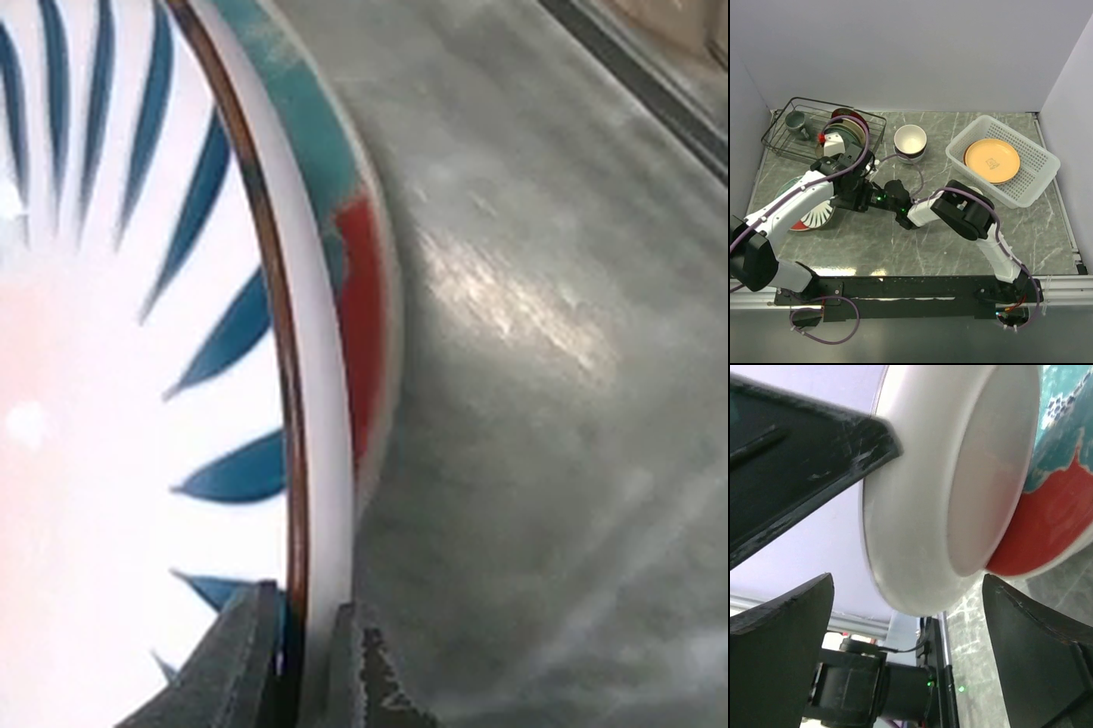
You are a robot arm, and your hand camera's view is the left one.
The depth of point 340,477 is 0.150 m.
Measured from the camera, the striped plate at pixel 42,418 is 0.231 m away.
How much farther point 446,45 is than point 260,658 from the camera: 0.190 m.
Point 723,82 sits 0.295 m from the camera.
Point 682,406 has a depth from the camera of 0.290 m.
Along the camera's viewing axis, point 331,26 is 0.312 m out.
